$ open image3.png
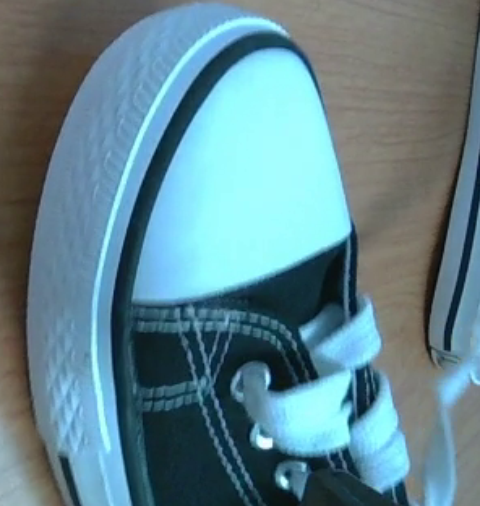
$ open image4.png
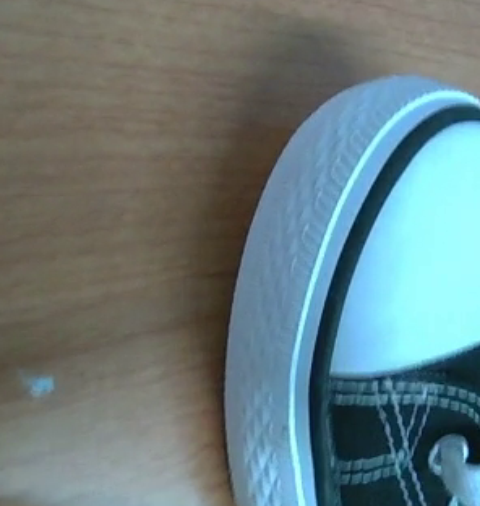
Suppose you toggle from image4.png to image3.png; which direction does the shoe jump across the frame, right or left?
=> left
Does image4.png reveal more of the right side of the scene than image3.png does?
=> no
